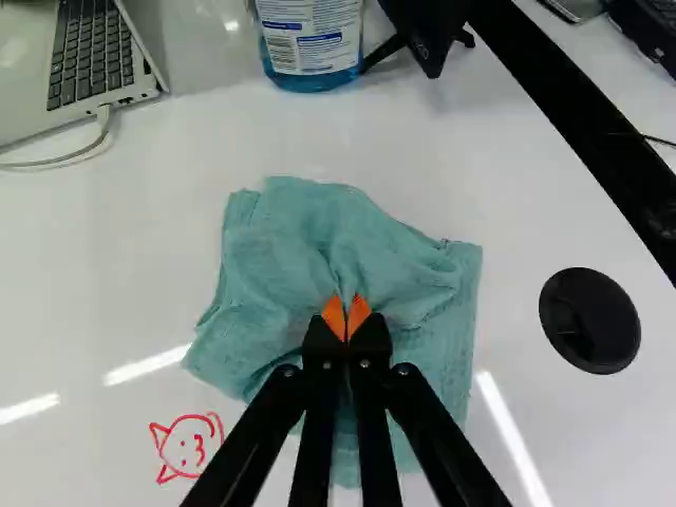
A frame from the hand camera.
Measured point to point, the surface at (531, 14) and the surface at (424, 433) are 0.513 metres apart.
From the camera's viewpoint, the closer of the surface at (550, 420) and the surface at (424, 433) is the surface at (424, 433).
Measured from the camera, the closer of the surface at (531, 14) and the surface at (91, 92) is the surface at (91, 92).
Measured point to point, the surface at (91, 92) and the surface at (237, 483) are 0.414 metres apart.
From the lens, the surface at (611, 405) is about 0.189 metres away.
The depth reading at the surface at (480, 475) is 0.082 metres.
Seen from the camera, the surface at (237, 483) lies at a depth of 0.083 metres.
